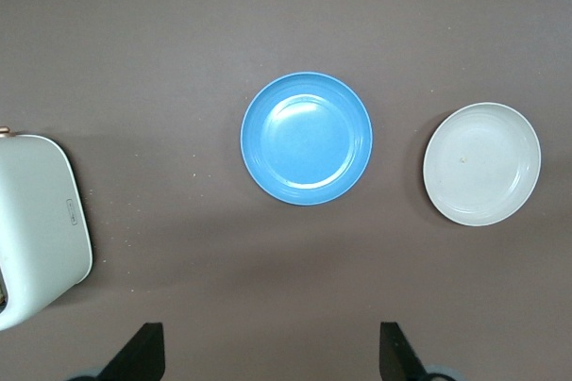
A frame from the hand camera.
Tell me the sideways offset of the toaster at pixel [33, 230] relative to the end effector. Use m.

I'd say 0.300 meters to the left.

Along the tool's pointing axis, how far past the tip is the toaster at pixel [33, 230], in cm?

26.3 centimeters from the fingertips.

